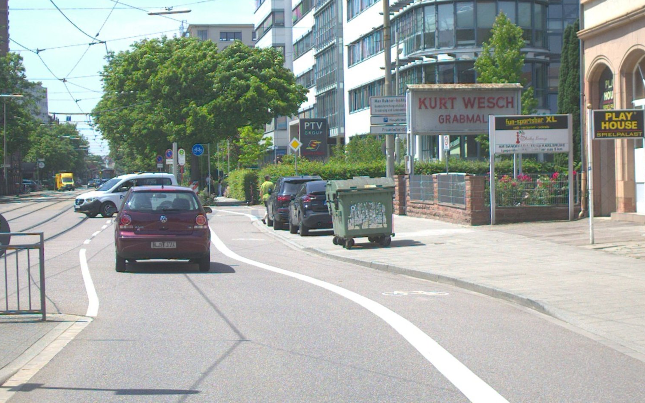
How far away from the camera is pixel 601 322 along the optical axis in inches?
612

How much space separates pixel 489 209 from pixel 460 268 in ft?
53.2

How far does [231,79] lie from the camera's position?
7809 cm

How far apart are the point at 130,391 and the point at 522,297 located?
904 cm

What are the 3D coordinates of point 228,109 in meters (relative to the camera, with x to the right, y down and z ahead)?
(-4.99, -4.85, 77.59)

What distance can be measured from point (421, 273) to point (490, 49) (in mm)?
51597

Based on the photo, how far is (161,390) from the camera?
33.9 feet

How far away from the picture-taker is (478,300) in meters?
18.1

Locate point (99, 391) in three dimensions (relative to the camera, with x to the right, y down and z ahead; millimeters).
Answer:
(-1555, 1316, 10186)

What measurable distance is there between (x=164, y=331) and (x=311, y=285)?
6.88 m

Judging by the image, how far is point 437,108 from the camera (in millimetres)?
53457

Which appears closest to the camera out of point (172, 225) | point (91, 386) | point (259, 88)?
point (91, 386)

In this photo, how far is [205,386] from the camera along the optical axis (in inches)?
412

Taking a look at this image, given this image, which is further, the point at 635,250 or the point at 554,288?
the point at 635,250

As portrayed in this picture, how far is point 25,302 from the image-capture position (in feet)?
58.2

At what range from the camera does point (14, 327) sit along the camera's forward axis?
14.7 meters

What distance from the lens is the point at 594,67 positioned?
39747 millimetres

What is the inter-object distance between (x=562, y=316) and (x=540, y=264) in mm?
6749

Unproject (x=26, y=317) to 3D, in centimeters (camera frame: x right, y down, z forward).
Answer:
(-316, 123, 1561)

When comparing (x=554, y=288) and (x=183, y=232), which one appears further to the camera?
(x=183, y=232)

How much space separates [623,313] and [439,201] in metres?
30.8

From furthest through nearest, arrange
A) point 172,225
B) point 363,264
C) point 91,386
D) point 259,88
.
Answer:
point 259,88 → point 363,264 → point 172,225 → point 91,386

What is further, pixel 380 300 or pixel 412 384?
pixel 380 300
